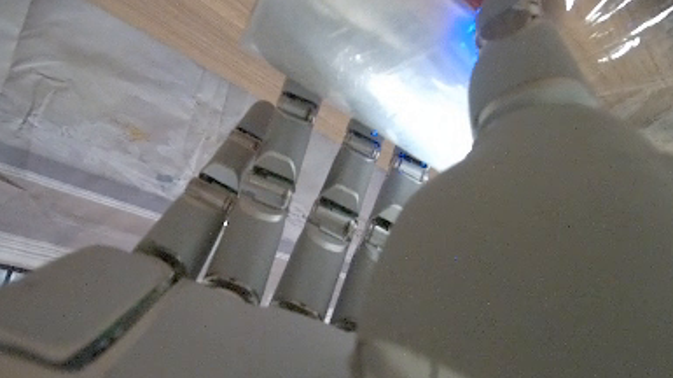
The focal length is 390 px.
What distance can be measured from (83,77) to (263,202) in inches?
17.58

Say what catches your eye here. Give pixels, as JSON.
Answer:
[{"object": "cling film roll", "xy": [359, 41]}]

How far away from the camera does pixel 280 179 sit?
0.422 feet

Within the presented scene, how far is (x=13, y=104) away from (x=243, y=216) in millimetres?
442

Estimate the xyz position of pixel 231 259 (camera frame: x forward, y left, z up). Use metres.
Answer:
(0.108, 0.030, -0.019)

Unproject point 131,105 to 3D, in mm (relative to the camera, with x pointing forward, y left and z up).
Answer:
(486, 260, 96)

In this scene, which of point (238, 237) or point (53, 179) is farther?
point (53, 179)

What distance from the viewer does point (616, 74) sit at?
0.30 meters

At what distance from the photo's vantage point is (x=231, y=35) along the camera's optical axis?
1.414 ft

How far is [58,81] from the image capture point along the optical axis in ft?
1.43

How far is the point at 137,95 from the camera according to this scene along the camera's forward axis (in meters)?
0.49

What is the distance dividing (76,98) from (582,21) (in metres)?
0.49

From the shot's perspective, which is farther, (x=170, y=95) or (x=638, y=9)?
(x=170, y=95)

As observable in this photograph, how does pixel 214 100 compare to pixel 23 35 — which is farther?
pixel 214 100

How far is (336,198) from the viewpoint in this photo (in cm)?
13.7

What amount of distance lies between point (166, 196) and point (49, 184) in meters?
0.13

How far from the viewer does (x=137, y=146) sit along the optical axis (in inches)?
19.20

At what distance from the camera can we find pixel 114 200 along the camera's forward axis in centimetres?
46.8
